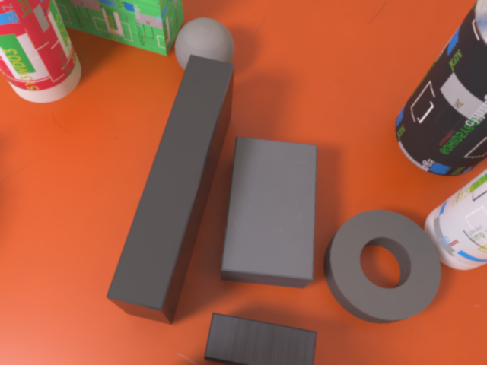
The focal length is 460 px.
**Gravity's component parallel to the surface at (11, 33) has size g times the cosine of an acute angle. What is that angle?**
0°

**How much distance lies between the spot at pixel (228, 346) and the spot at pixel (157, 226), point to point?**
2.9 inches

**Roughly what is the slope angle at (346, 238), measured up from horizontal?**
0°

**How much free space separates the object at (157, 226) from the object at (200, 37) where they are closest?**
0.7 inches

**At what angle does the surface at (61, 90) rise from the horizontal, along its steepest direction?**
90°

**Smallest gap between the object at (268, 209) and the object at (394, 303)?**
0.5 inches

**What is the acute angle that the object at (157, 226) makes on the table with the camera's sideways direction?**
77°

